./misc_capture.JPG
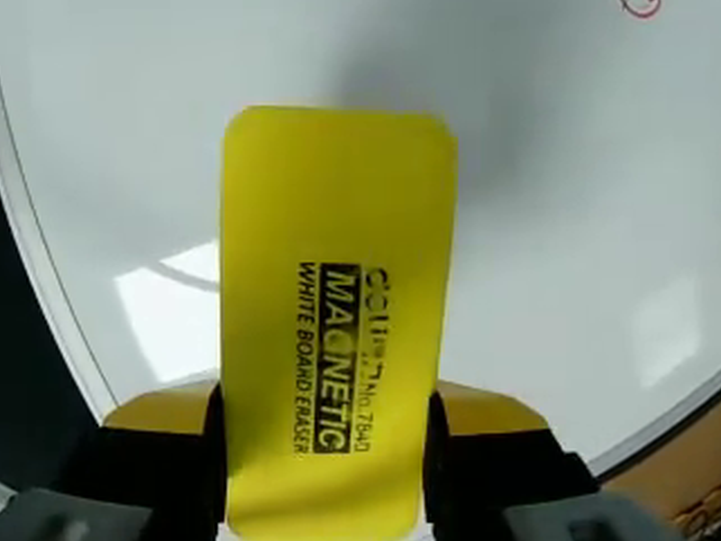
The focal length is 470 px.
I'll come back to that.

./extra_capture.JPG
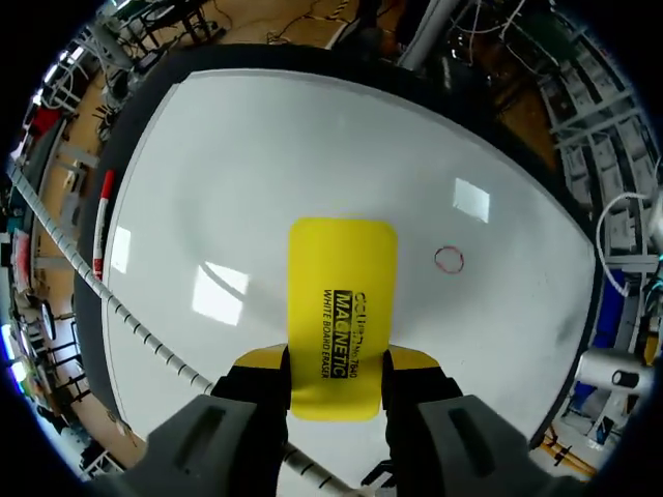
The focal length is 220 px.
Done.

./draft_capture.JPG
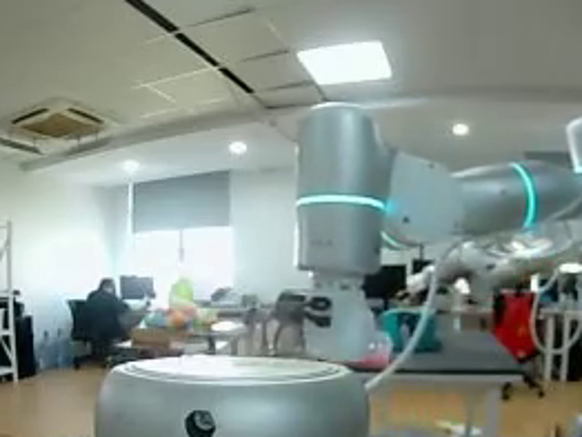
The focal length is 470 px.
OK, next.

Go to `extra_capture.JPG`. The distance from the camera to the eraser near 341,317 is 0.094 m.
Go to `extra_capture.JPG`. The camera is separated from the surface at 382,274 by 0.096 m.
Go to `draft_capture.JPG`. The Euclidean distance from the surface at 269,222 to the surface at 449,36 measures 3.048 m.
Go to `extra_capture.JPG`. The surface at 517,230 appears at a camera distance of 0.199 m.
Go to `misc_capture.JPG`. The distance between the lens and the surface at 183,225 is 0.201 m.
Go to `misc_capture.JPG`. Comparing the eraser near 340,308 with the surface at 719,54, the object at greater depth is the surface at 719,54.
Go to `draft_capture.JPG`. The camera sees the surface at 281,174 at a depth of 5.387 m.
